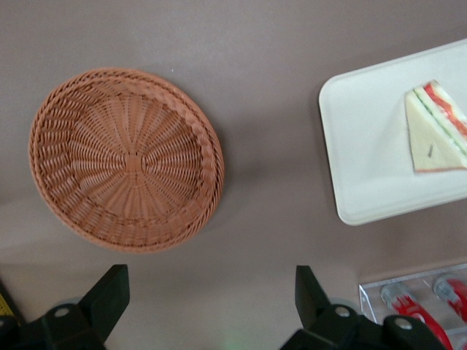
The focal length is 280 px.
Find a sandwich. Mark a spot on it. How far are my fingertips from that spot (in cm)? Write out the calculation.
Where the fingertips would meet: at (214, 269), depth ≈ 16.3 cm
Sandwich: at (436, 127), depth ≈ 41.1 cm
Ahead = object depth - fingertip depth = 41.1 - 16.3 = 24.8 cm
Right of the fingertips ≈ 30.6 cm
Down from the fingertips ≈ -12.8 cm
Straight-line distance = √(ahead² + right² + down²) = √(24.8² + 30.6² + (-12.8)²) = 41.4 cm
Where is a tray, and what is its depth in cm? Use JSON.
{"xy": [365, 145], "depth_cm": 47.6}
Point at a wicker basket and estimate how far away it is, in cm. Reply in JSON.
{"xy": [128, 156], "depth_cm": 45.9}
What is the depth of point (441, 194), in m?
0.51
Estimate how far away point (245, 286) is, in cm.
57.3
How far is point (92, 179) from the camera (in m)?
0.47
